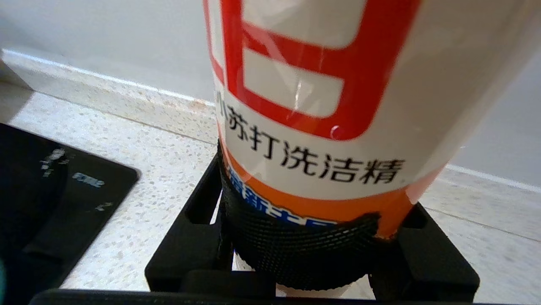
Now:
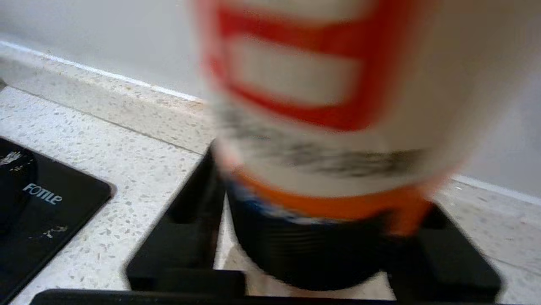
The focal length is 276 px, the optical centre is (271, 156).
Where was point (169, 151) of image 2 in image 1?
[177, 140]
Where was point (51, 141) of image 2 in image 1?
[83, 138]
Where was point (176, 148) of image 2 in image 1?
[182, 137]
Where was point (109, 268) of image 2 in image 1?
[147, 228]
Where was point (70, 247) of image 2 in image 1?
[116, 216]
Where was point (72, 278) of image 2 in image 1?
[122, 236]
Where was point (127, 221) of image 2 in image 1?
[153, 195]
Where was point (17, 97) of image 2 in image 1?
[46, 101]
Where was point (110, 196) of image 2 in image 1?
[138, 178]
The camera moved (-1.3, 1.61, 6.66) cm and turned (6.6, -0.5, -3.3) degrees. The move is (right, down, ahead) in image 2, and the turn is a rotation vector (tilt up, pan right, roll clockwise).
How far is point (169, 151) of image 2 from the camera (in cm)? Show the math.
Match in image 1: (177, 140)
Lens distortion: small
Without the rotation = (177, 140) rotated by (-6.6, 0.5, 3.3) degrees = (180, 167)
Disparity in y = 167 − 151 = 16 px
Pixels from centre = 167 − 156 = 11 px
Depth = (focal length × move down − pixels from centre × move ahead) ÷ disparity = (276 × 1.61 − 11 × 6.66) ÷ 16 = (444.36 − 73.26) ÷ 16 = 371.1 ÷ 16 = 23.2 cm
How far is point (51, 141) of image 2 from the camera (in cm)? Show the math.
Match in image 1: (83, 138)
Lens distortion: small
Without the rotation = (83, 138) rotated by (-6.6, 0.5, 3.3) degrees = (87, 159)
Disparity in x = 87 − 51 = 36 px
Pixels from centre = 87 − 271 = -184 px
Depth = (focal length × move right − pixels from centre × move ahead) ÷ disparity = (276 × (-1.3) − (-184) × 6.66) ÷ 36 = (-358.8 − (-1225.44)) ÷ 36 = 866.64 ÷ 36 = 24.1 cm
